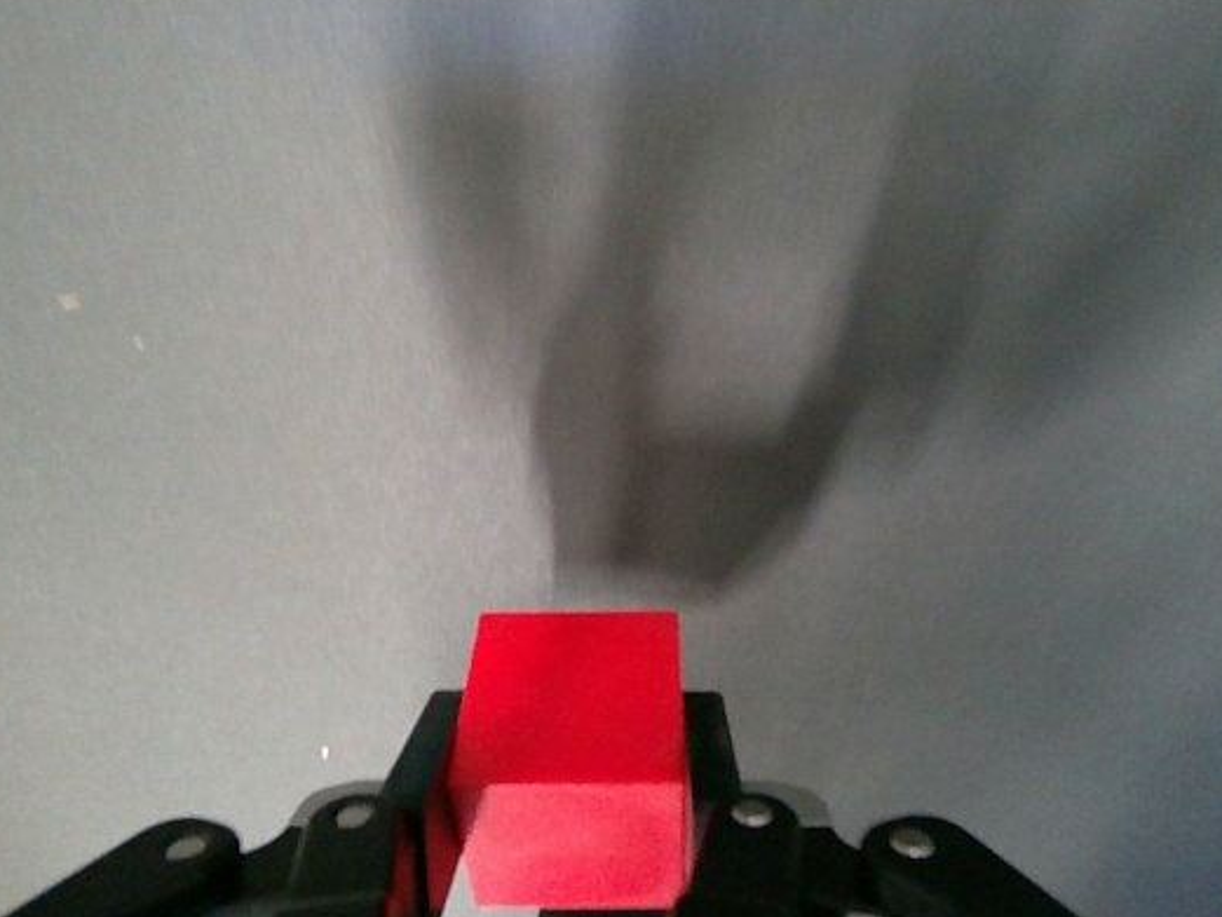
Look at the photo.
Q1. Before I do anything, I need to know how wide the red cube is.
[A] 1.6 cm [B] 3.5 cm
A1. B

